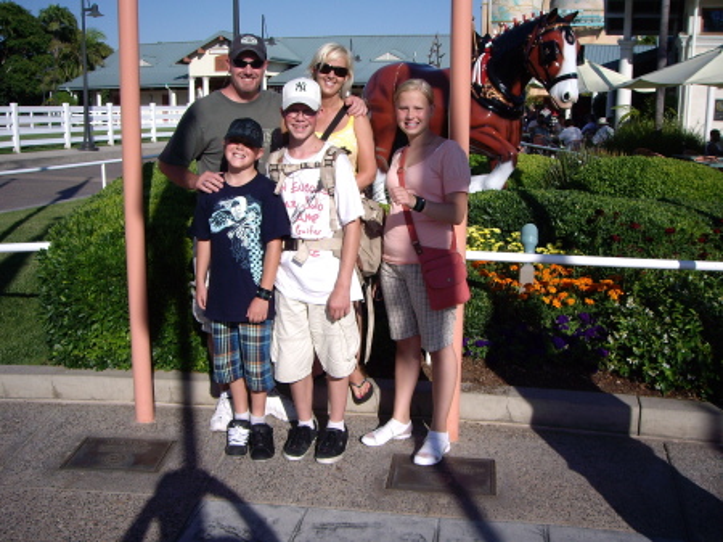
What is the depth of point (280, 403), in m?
4.109
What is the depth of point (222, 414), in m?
3.992
